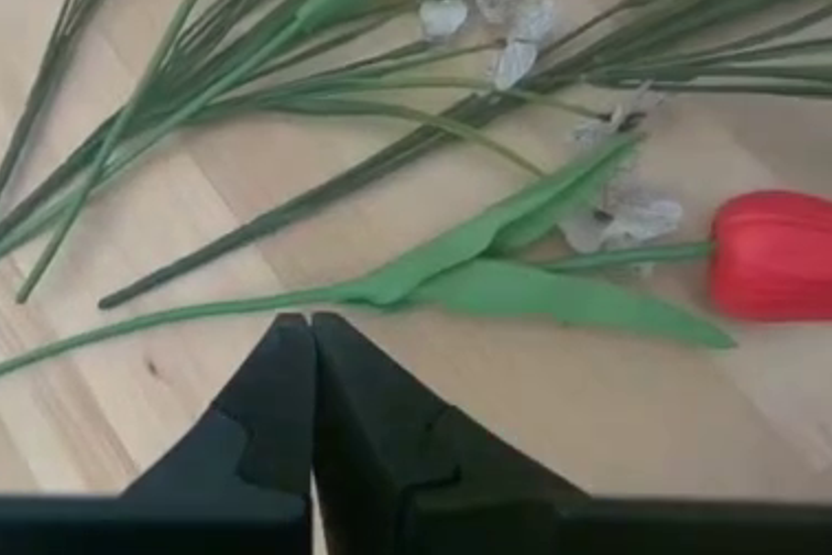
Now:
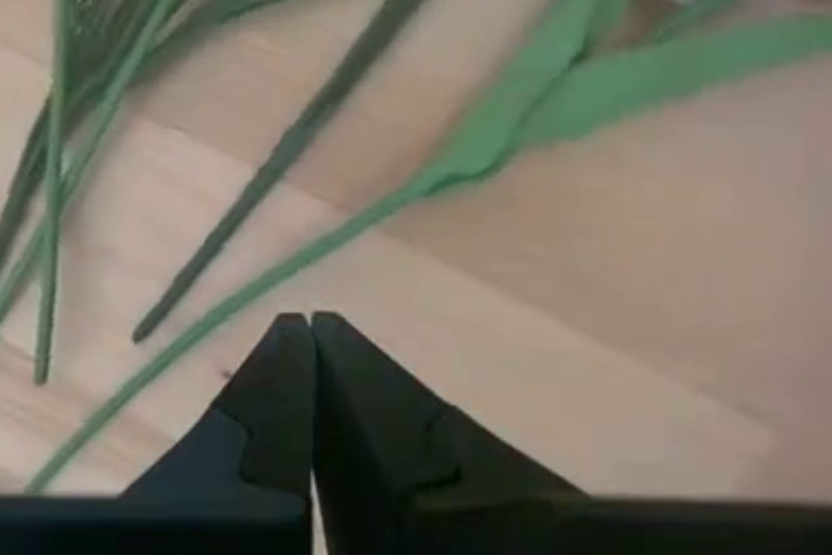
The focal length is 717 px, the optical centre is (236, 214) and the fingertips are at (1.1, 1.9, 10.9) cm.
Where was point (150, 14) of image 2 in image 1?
[220, 80]
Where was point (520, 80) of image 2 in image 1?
[440, 250]
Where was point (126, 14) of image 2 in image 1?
[206, 73]
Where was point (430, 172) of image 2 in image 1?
[352, 287]
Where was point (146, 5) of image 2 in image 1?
[220, 72]
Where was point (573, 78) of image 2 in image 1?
[478, 267]
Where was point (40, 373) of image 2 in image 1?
[22, 295]
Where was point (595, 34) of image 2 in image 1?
[503, 242]
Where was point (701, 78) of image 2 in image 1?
[578, 315]
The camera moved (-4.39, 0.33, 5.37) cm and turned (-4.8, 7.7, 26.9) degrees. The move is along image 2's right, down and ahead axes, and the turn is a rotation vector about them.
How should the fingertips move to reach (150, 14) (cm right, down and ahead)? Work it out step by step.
Match in image 1: (220, 80)
Lens distortion: small
Corrected for the turn = (220, 80) rotated by (4.8, -7.7, -26.9) degrees = (49, 61)
Shift in x = 49 - 150 = -101 px
Pixels from centre = 49 - 236 = -187 px
Depth = (focal length * move right - pixels from centre * move ahead) / shift = (717 * (-4.39) - (-187) * 5.37) / (-101) = (-3147.63 - (-1004.19)) / (-101) = -2143.44 / (-101) = 21.2 cm
Right of the camera = (x - centre x) * depth / focal length = (150 - 236) * 21.2 / 717 = -2.5 cm
Down from the camera = (y - centre y) * depth / focal length = (14 - 214) * 21.2 / 717 = -5.9 cm
Offset = (right, down, depth) - fingertips = (-2.5, -5.9, 21.2) - (1.1, 1.9, 10.9) = (-3.6, -7.8, 10.3) cm
Between the fingers? no
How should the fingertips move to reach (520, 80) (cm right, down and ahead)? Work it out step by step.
Match in image 1: (440, 250)
Lens distortion: small
Corrected for the turn = (440, 250) rotated by (4.8, -7.7, -26.9) degrees = (324, 120)
Shift in x = 324 - 520 = -196 px
Pixels from centre = 324 - 236 = 88 px
Depth = (focal length * move right - pixels from centre * move ahead) / shift = (717 * (-4.39) - 88 * 5.37) / (-196) = (-3147.63 - 472.56) / (-196) = -3620.19 / (-196) = 18.5 cm
Right of the camera = (x - centre x) * depth / focal length = (520 - 236) * 18.5 / 717 = 7.3 cm
Down from the camera = (y - centre y) * depth / focal length = (80 - 214) * 18.5 / 717 = -3.5 cm
Offset = (right, down, depth) - fingertips = (7.3, -3.5, 18.5) - (1.1, 1.9, 10.9) = (6.2, -5.4, 7.6) cm
Between the fingers? no
